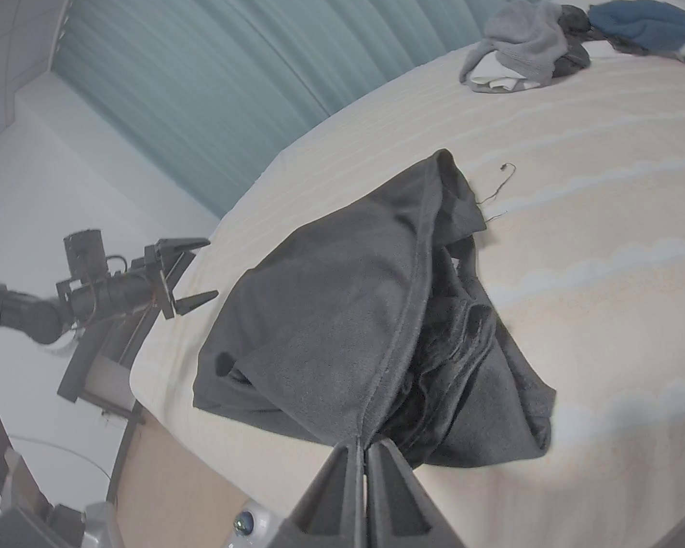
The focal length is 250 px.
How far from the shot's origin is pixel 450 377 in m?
0.101

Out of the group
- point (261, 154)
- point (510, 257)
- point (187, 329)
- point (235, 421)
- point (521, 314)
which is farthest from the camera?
point (261, 154)

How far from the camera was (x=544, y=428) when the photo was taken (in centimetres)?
7.0

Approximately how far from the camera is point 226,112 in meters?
1.577

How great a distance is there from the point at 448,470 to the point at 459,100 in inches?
19.31

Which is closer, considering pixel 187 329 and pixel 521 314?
pixel 521 314

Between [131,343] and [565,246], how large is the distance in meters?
2.456

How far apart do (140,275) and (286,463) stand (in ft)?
0.971

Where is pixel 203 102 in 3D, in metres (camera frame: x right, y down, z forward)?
(-1.003, -1.264, 1.527)

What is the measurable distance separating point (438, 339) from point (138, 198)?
271.5 centimetres

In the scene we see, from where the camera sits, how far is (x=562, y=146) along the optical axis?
16.1cm

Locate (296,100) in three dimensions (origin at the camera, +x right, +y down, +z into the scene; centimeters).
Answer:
(-29.9, -110.6, 144.8)

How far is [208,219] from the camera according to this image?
7.930 ft

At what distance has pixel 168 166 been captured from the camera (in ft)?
6.643

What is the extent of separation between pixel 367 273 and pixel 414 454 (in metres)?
0.119

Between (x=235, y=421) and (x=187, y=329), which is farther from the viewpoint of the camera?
(x=187, y=329)

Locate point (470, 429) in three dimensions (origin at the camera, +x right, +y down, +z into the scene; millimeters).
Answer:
(54, 65, 85)

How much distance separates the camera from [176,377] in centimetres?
35.4

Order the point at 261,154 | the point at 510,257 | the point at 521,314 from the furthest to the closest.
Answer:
1. the point at 261,154
2. the point at 510,257
3. the point at 521,314

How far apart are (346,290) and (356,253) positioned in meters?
0.034

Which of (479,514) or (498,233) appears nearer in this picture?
(479,514)

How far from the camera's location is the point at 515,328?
0.356 feet

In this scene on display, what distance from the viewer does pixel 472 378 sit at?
0.320ft
